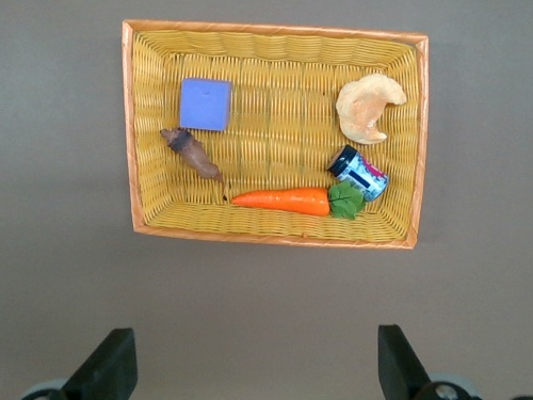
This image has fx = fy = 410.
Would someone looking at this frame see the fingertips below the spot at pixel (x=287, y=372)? No.
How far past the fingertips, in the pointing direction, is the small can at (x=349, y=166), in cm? Estimated 40.8 cm.
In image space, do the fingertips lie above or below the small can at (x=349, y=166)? In the picture, the fingertips are below the small can at (x=349, y=166).
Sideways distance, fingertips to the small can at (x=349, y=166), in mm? Looks like 101 mm to the right.
